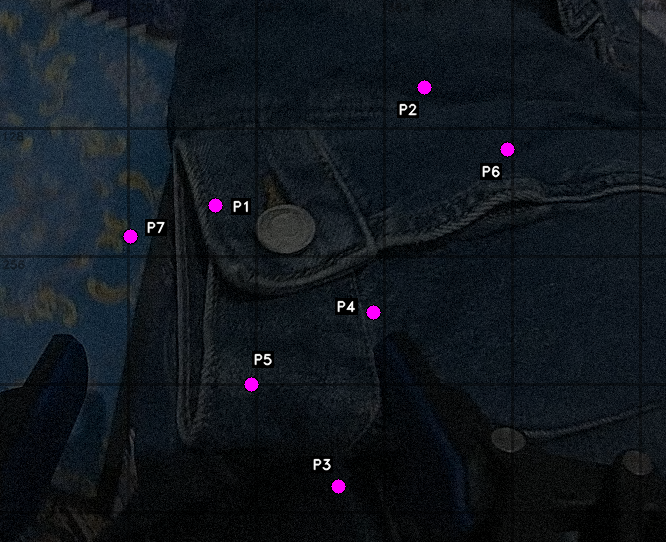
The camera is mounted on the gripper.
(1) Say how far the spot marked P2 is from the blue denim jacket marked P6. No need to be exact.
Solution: Just about 4 cm.
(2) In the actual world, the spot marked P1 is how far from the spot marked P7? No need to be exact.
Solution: Just about 5 cm.
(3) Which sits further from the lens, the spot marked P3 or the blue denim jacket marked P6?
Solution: The blue denim jacket marked P6, I'd say.
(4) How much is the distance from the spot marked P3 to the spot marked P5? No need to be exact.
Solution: Around 3 cm.
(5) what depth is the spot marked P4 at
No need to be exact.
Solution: Depth: 14 cm.
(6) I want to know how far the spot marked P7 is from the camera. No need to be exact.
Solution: 17 cm, roughly.
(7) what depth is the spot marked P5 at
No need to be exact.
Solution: Approximately 12 cm.
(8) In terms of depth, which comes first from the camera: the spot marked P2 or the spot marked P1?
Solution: The spot marked P1.
